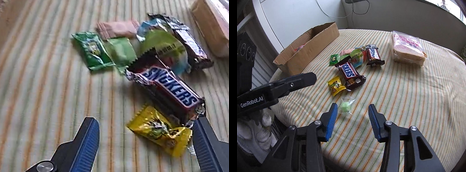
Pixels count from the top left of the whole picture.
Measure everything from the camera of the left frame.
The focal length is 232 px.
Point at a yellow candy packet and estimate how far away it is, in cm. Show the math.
Pixel: (160, 131)
Opposite edges: (135, 114), (188, 146)
Apparent size = √((188 − 135)² + (146 − 114)²) = 62 px
Physical size ≈ 4.9 cm
Depth = focal length × physical size / apparent size = 232 × 4.9 / 62 = 18.3 cm
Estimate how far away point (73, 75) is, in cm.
18.3
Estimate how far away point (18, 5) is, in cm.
17.4
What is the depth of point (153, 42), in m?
0.222
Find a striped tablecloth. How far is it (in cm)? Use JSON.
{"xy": [30, 76], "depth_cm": 16.4}
